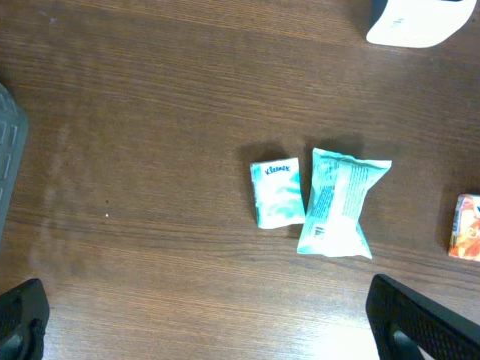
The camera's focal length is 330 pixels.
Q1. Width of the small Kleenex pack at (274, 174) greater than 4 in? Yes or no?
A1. No

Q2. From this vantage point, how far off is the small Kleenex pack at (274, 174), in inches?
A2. 14 in

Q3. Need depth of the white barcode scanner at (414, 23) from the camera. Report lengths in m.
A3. 0.34 m

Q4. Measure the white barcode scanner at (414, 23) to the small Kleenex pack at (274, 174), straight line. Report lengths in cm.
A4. 22 cm

